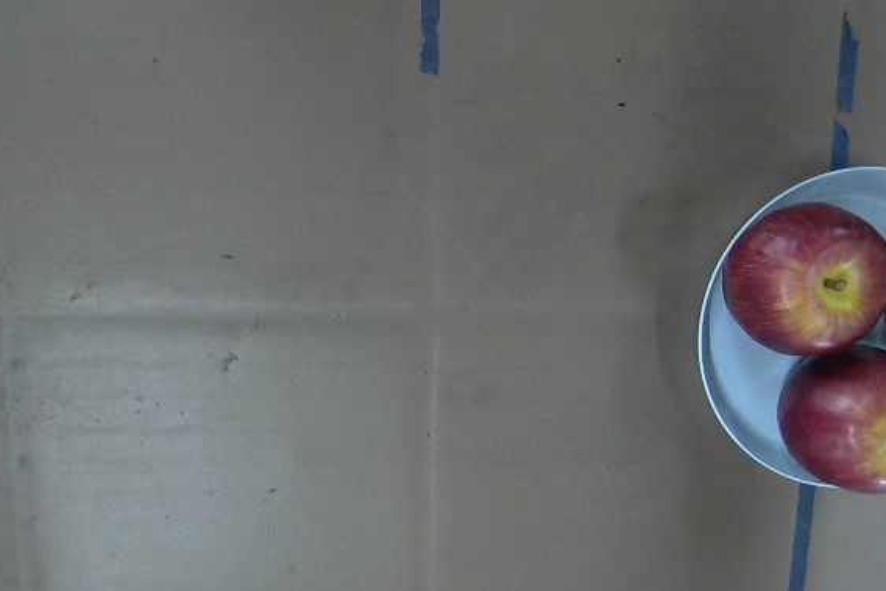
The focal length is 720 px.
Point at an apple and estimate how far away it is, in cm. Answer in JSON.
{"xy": [810, 272], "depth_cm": 35.1}
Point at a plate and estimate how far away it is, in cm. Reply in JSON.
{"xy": [744, 373], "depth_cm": 42.0}
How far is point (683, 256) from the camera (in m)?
0.417
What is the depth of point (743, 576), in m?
0.449
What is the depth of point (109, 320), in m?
0.416
